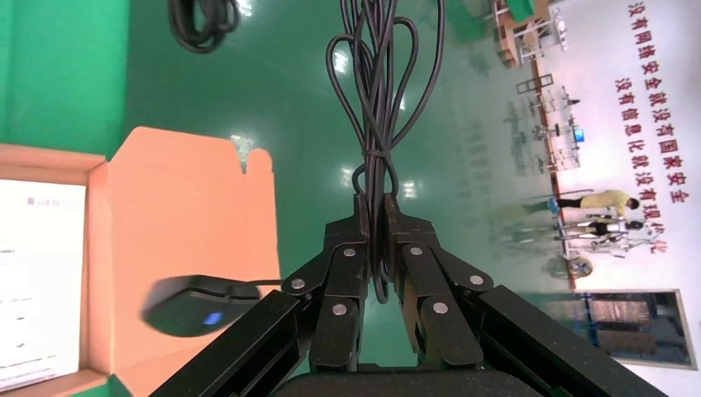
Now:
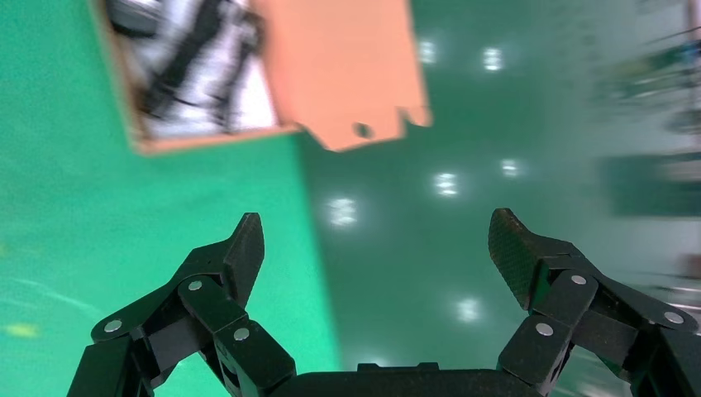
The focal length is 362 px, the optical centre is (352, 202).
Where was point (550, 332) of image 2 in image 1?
on the gripper
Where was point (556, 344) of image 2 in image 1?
on the gripper
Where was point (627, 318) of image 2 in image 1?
on the gripper
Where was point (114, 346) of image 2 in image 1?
on the gripper
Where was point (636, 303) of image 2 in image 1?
on the gripper
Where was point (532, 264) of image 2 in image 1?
on the gripper
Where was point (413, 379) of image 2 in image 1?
on the gripper
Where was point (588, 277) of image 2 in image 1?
on the gripper
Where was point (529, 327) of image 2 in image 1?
on the gripper
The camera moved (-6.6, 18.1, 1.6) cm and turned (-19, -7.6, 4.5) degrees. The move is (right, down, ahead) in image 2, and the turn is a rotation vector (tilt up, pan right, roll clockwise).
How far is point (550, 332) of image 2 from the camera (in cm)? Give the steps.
Same point in image 1: it moves with the camera, so can't triangulate
Depth by eye ≈ 7.9 cm
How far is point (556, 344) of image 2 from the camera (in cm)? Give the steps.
Same point in image 1: it moves with the camera, so can't triangulate
Depth by eye ≈ 7.6 cm
